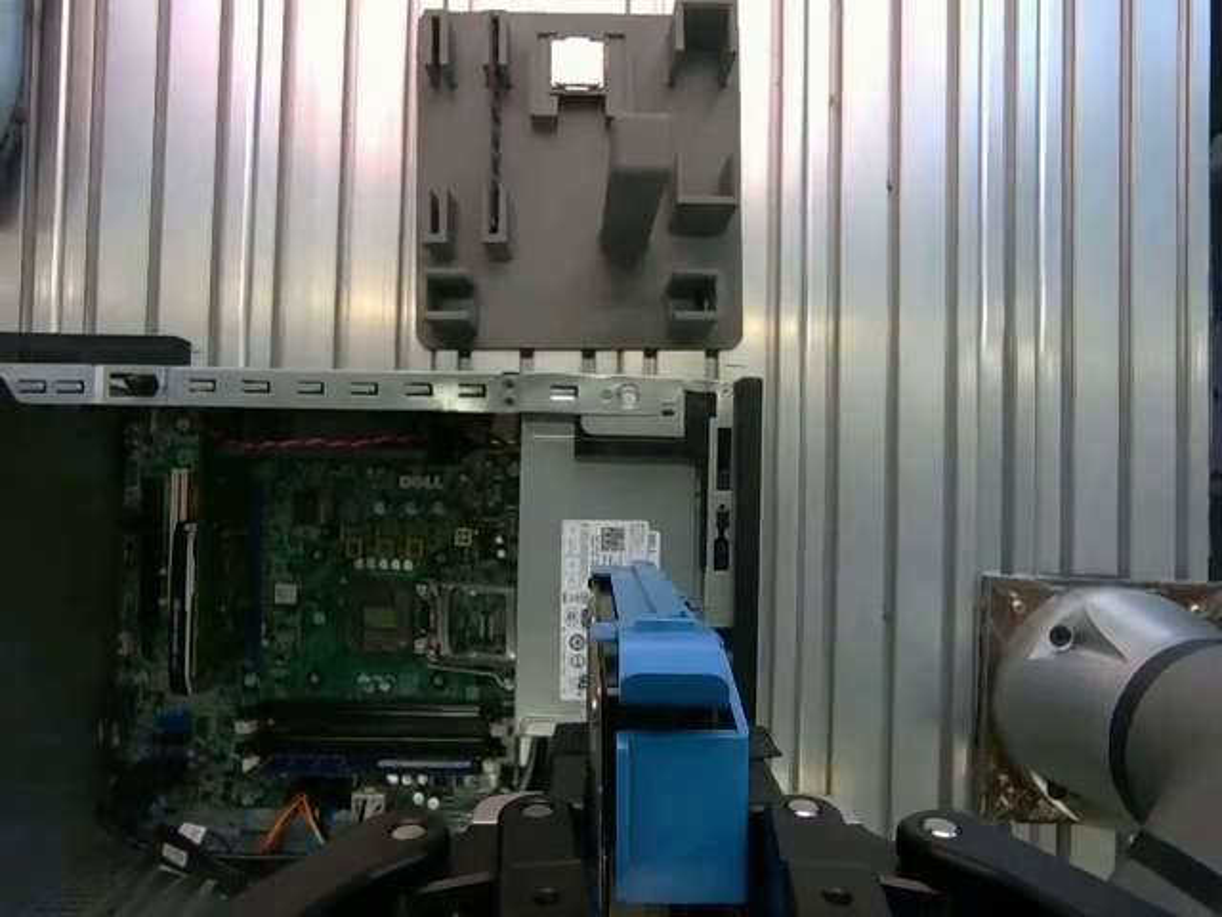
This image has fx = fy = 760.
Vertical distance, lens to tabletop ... 49 centimeters
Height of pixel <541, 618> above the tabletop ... 16 centimeters
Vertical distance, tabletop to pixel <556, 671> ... 16 centimeters
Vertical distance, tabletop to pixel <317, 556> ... 2 centimeters
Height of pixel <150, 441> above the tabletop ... 2 centimeters
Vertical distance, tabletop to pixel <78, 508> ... 6 centimeters
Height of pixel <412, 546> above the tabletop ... 2 centimeters
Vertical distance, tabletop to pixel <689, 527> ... 16 centimeters
